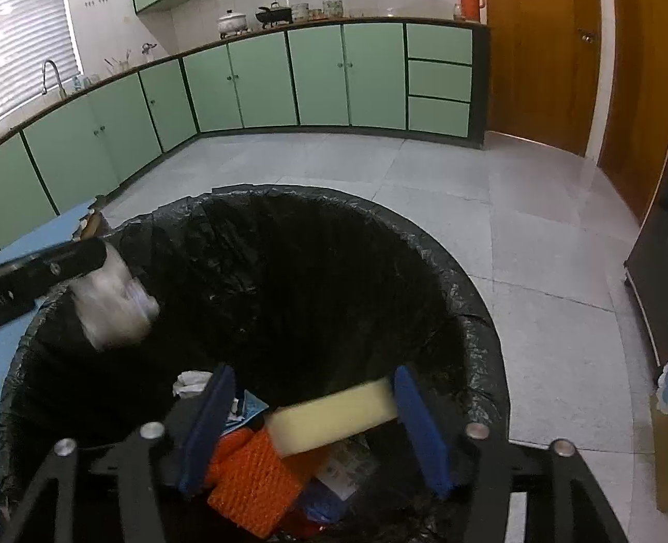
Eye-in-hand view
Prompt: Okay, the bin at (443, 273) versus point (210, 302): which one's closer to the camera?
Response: the bin at (443, 273)

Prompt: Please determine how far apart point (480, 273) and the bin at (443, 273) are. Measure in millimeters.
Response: about 834 mm

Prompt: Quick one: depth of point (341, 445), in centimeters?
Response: about 28.1 cm

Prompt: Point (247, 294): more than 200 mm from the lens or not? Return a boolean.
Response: true

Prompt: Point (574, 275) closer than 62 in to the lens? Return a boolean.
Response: true

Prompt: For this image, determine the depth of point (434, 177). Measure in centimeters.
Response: about 138.6 cm

